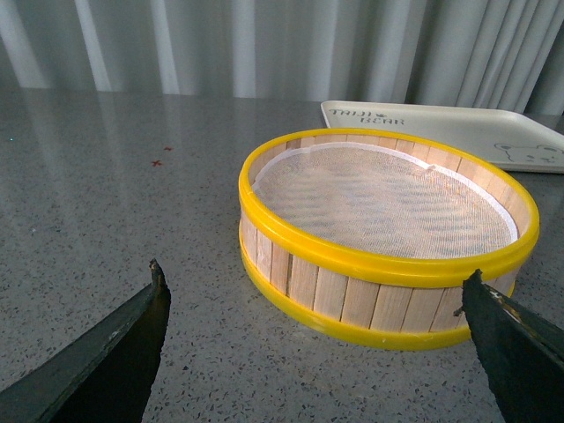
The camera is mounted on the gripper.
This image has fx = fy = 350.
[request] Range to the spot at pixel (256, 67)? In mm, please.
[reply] 678 mm
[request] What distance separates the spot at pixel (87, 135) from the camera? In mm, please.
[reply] 501 mm
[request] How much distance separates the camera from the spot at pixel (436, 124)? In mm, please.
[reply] 629 mm
